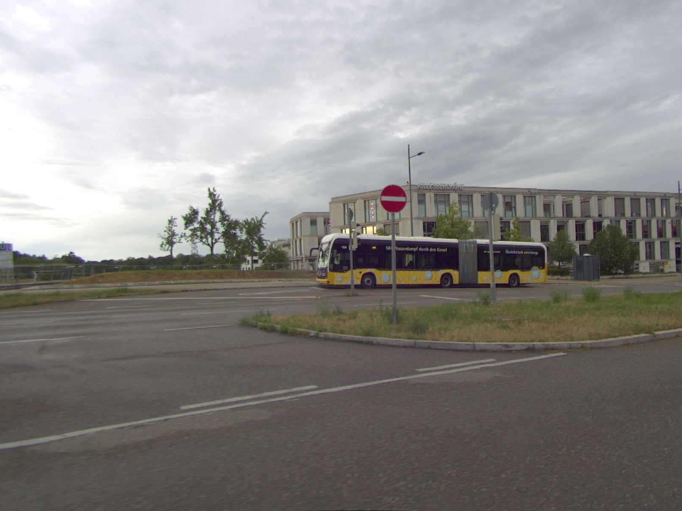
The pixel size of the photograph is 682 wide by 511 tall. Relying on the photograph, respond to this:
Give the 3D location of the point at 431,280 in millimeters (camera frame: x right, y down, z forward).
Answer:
(6171, 1643, 28247)

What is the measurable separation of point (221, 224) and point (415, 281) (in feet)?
60.0

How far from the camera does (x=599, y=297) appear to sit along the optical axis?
14.8 m

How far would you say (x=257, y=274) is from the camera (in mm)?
34631

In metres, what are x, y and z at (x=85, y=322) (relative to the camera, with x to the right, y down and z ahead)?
(-6.39, 1.62, 10.81)

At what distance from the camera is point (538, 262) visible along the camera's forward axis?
3171cm

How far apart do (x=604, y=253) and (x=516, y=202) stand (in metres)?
16.3

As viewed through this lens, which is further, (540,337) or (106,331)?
(106,331)

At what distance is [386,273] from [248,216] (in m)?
20.7

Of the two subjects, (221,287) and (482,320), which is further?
(221,287)

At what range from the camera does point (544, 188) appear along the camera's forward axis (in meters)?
69.3

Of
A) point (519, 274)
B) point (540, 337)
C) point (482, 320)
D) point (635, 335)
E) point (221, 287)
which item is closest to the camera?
point (540, 337)

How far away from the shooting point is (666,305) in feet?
40.1

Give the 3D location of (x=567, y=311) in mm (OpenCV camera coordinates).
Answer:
(5662, 1352, 10197)

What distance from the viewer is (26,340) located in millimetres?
8311

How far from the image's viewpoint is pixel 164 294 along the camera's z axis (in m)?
20.7

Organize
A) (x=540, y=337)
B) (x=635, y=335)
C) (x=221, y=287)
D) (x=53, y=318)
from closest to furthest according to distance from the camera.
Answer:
(x=540, y=337) < (x=635, y=335) < (x=53, y=318) < (x=221, y=287)

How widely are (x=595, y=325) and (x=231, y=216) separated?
31883 millimetres

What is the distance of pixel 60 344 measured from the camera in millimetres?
7851

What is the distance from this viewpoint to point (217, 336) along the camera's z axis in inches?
335

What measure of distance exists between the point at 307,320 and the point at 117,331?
165 inches

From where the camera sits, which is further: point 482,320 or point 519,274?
point 519,274

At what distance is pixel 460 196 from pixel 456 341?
60613mm
